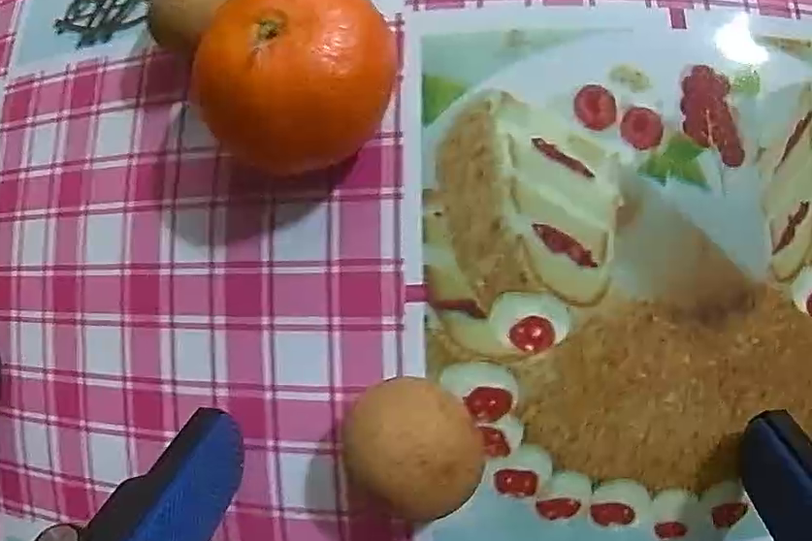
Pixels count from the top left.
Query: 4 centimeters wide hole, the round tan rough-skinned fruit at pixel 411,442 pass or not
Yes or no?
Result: yes
